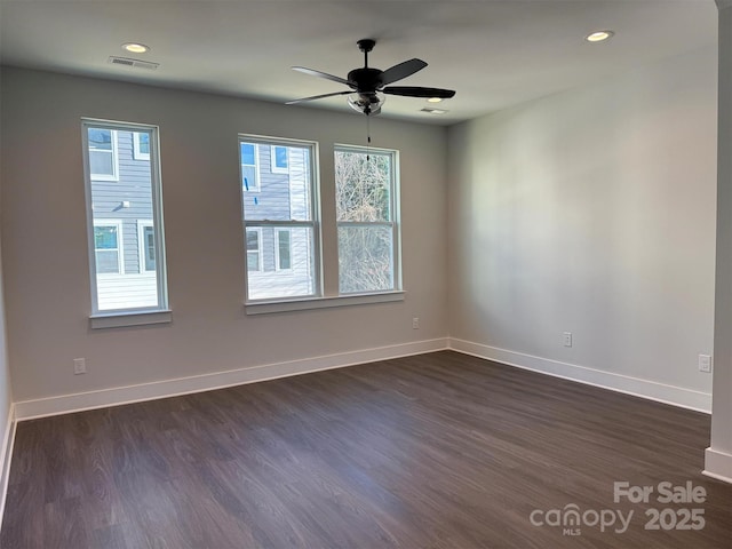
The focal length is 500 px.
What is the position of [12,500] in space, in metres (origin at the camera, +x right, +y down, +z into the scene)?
(-1.79, 1.14, 2.51)

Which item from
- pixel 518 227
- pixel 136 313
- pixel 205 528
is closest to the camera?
pixel 205 528

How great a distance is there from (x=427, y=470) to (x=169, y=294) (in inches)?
105

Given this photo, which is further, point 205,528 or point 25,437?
point 25,437

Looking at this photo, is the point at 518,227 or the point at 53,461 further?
the point at 518,227

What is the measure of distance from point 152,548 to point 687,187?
4023 mm

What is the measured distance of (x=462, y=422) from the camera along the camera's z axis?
11.5 ft

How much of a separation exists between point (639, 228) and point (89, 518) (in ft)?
13.6

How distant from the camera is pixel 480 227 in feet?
18.0

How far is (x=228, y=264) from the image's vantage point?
4.52m

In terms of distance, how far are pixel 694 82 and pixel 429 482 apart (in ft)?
10.9

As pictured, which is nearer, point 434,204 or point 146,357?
point 146,357

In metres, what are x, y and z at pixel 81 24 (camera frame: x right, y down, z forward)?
(-1.66, -1.46, 2.91)

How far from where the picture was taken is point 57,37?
3.07 m

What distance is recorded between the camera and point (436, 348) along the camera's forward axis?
5.89 metres

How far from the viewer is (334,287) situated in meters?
5.13

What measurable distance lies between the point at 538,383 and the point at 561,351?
0.44 metres

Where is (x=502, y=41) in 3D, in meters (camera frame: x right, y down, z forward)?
(0.90, -1.54, 3.28)

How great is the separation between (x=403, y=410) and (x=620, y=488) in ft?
5.39

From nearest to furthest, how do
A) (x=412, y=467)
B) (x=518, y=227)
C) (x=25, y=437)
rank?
(x=412, y=467) < (x=25, y=437) < (x=518, y=227)

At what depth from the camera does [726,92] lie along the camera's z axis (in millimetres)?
2488

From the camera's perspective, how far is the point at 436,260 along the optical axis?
5879mm

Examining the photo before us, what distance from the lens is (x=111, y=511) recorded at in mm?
2404
